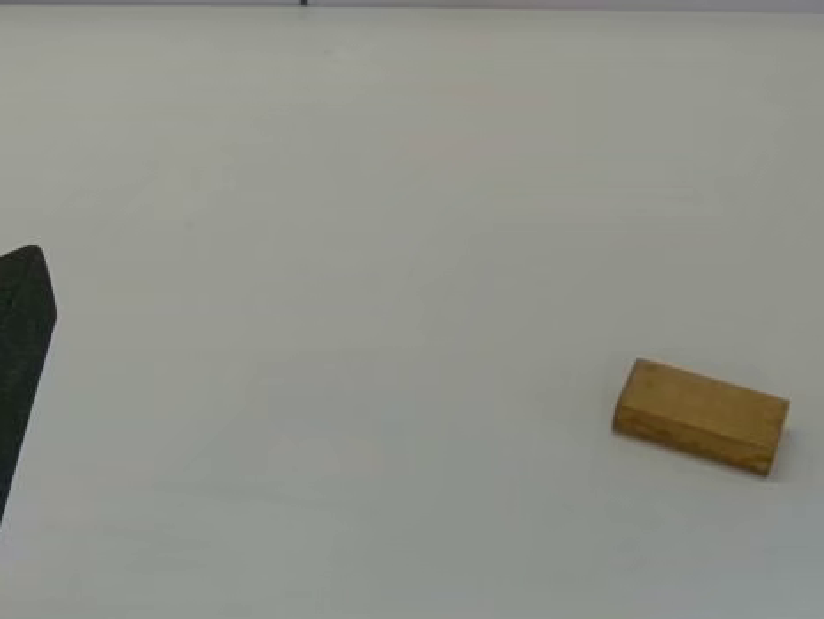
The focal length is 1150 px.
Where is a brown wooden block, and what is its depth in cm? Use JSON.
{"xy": [684, 410], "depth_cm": 41.6}
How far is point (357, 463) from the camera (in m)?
0.420
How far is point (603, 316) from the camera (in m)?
0.483
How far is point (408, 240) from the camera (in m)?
0.527
